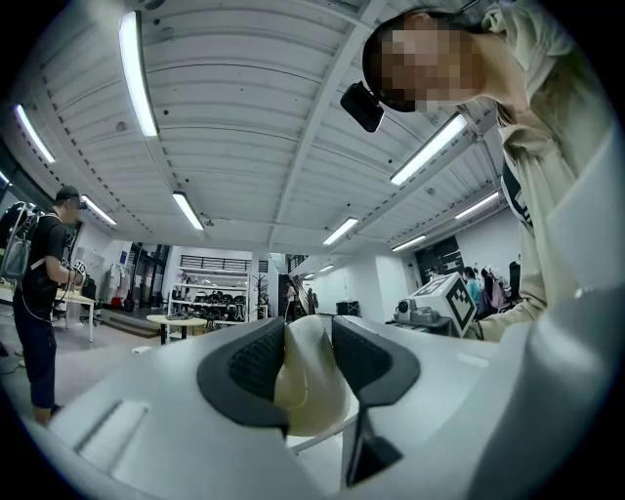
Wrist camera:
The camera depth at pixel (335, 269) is 583cm.
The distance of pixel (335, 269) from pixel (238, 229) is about 385cm.
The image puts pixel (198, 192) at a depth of 213cm.
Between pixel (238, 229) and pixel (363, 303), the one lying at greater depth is pixel (363, 303).
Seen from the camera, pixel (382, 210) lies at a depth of 294cm.
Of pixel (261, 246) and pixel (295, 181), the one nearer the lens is pixel (295, 181).
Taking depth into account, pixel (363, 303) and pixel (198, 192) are 552cm apart.
